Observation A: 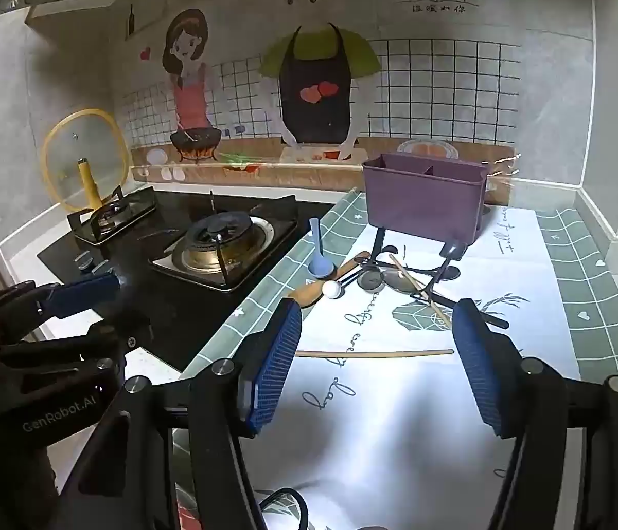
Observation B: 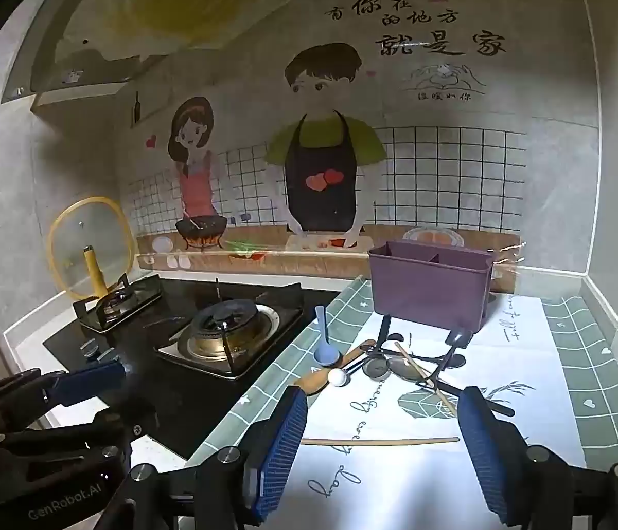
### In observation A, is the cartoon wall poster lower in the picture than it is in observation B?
no

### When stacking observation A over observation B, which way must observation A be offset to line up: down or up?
down

